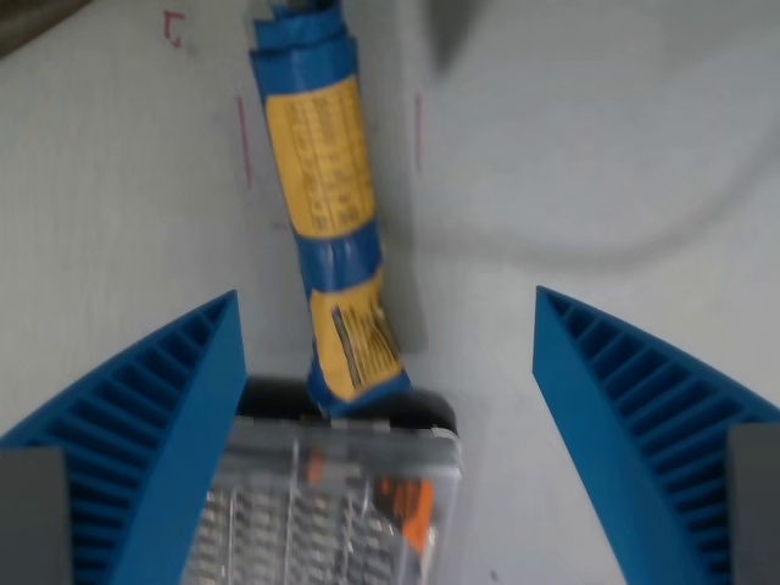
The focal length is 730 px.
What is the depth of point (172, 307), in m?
0.307
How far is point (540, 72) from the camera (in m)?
0.269
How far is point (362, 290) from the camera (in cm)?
27.0
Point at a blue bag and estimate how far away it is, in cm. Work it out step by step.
Pixel: (329, 207)
Endpoints: (289, 213), (374, 198)
Span in the image = sqrt((374 - 289)^2 + (213 - 198)^2) = 86 px
Real span ≈ 3.1 cm
Depth = focal length * real span / span in the image = 730 * 3.1 / 86 = 26.3 cm
